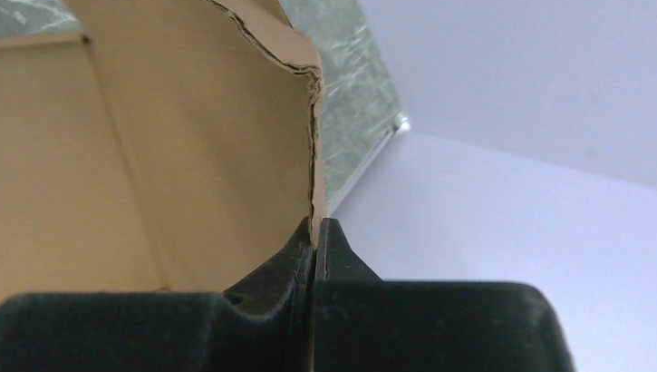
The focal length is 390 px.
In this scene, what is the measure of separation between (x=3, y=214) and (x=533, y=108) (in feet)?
1.839

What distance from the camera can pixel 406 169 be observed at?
2.142 feet

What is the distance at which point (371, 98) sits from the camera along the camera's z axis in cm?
59.8

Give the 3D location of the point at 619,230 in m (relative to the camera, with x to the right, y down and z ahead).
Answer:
(0.343, 0.053, 0.454)

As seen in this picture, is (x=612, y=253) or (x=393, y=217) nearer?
(x=612, y=253)

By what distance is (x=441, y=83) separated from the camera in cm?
55.8

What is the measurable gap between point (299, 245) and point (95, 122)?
30.9 centimetres

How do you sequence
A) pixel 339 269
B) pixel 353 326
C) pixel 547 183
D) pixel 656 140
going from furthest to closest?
pixel 547 183 > pixel 656 140 > pixel 339 269 > pixel 353 326

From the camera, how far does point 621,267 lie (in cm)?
43.2

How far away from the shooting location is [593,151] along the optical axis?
1.580ft

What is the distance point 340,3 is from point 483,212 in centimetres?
34.3

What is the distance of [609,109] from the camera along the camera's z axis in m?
0.421

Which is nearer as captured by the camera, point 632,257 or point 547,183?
point 632,257

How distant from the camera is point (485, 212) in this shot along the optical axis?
21.46 inches

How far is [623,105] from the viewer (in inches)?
16.01

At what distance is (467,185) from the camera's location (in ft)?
1.916

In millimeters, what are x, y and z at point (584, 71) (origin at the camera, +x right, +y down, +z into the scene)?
(272, -122, 405)

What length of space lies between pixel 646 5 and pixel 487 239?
12.03 inches

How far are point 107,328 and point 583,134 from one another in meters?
0.556

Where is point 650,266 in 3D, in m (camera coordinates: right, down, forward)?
(0.352, 0.088, 0.421)

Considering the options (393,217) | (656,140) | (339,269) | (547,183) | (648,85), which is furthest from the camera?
(393,217)

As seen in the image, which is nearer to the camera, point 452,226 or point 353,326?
point 353,326

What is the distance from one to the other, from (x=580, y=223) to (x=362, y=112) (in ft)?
1.069
